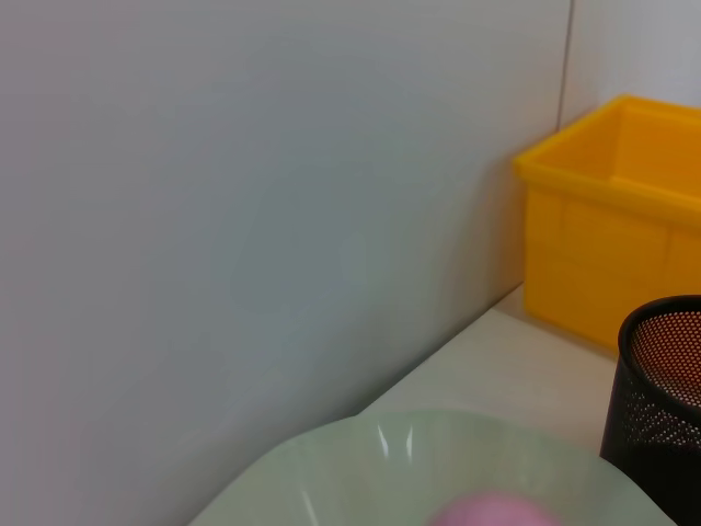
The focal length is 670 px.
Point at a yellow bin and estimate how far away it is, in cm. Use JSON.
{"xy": [585, 252], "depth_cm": 40.4}
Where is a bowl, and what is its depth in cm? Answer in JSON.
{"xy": [368, 470], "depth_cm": 31.1}
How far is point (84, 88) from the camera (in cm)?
22.9
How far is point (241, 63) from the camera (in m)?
0.268
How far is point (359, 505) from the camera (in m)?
0.311
